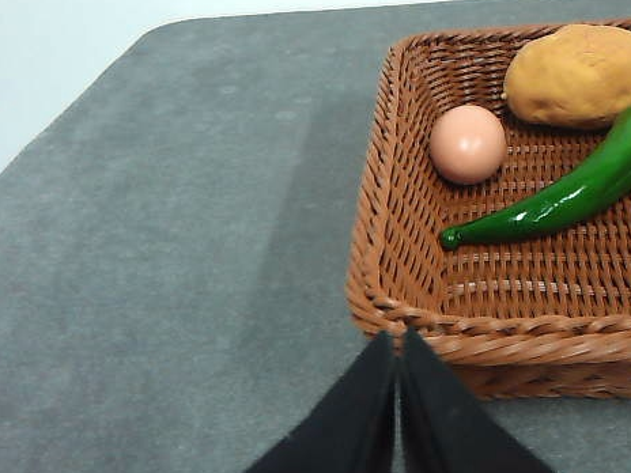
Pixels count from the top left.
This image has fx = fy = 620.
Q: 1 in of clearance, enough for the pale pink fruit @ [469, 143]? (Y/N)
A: N.
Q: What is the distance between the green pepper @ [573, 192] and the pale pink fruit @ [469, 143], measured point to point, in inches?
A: 2.4 in.
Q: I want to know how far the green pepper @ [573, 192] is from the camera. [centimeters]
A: 31.0 cm.
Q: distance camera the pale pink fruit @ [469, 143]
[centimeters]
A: 33.7 cm.
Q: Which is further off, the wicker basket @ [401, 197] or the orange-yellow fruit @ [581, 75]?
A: The orange-yellow fruit.
